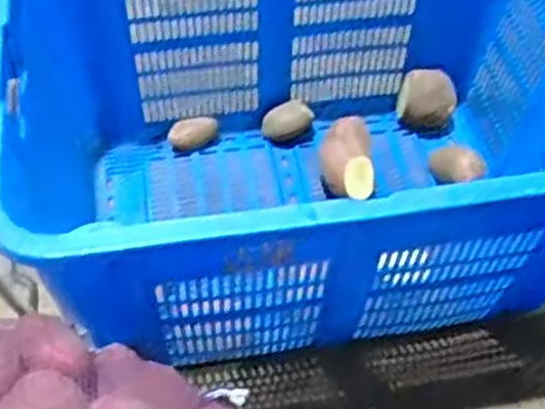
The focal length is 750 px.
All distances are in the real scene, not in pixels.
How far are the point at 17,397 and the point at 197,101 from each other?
0.64 m

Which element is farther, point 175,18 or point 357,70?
point 357,70

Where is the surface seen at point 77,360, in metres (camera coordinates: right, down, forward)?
(-0.157, 0.125, 0.599)

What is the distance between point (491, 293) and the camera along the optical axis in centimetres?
90.7

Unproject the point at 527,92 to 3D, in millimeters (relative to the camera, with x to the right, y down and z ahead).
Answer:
(335, -147, 992)

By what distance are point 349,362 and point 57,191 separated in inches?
17.91

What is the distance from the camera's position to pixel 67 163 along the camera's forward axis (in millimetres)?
1040

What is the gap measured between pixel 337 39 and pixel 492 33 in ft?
0.71

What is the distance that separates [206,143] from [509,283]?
480 millimetres

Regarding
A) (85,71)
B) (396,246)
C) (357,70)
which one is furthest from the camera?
(357,70)

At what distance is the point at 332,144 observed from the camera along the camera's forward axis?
41.37 inches

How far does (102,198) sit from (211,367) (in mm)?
295

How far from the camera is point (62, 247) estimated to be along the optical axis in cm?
62.4

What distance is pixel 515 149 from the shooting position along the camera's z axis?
102.0 centimetres

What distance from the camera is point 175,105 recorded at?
1.11m

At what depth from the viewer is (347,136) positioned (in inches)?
41.66

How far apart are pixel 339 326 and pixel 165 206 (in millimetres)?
319

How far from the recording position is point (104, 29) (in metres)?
1.00

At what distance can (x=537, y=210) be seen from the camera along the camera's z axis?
2.768 ft

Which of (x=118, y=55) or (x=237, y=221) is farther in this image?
(x=118, y=55)

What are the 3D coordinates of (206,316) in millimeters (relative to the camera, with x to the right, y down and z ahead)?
(-82, 139, 929)

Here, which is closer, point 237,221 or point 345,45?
point 237,221

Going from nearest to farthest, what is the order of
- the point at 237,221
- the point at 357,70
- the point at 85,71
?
the point at 237,221, the point at 85,71, the point at 357,70
